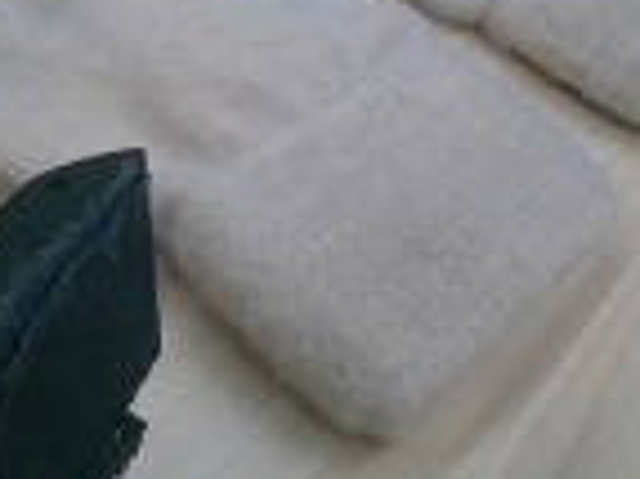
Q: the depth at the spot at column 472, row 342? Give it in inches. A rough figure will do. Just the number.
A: 6
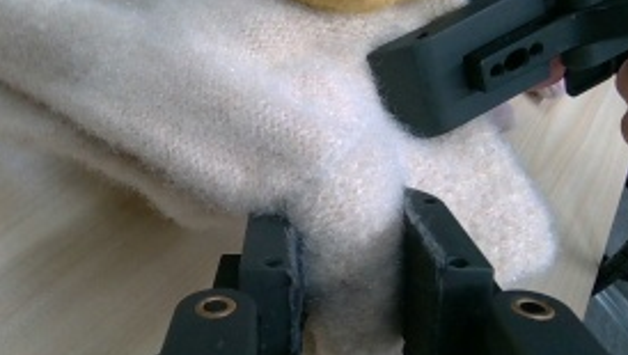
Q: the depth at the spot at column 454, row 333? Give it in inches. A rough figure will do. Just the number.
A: 3
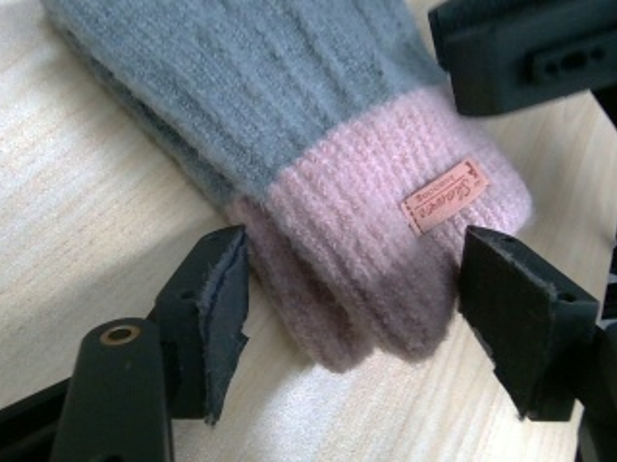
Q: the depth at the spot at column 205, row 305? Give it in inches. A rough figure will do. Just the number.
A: 3
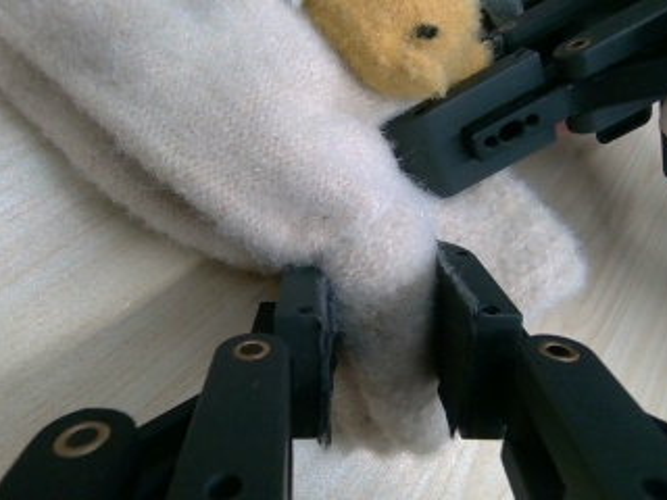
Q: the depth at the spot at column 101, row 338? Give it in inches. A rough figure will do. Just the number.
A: 4
